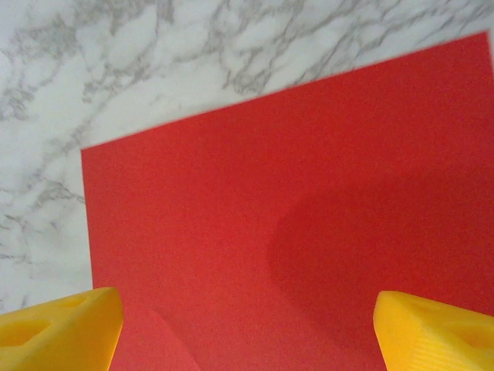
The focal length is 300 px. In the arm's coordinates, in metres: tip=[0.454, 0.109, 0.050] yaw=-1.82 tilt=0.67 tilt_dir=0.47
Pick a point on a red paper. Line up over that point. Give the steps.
Red paper: pixel (252, 224)
Where the gripper would land: (286, 282)
Error right in the image ≈ -0.015 m
Error up in the image ≈ 0.022 m
Image right, in the arm's axes = (cos(yaw), sin(yaw)) = (cos(-1.82), sin(-1.82)) = (-0.247, -0.969)
Image up, in the arm's axes = (-sin(yaw), cos(yaw)) = (0.969, -0.247)
Move = error right * image right + error up * image up = -0.015 * (-0.247, -0.969) + 0.022 * (0.969, -0.247) = (0.025, 0.009) m
Goal = tip + move = (0.454, 0.109) + (0.025, 0.009) = (0.479, 0.118) m
Distance to move = sqrt(0.025^2 + 0.009^2) = 0.027 m
Lined up before moving (within 0.02 m)? 0.027 >= 0.02, so no
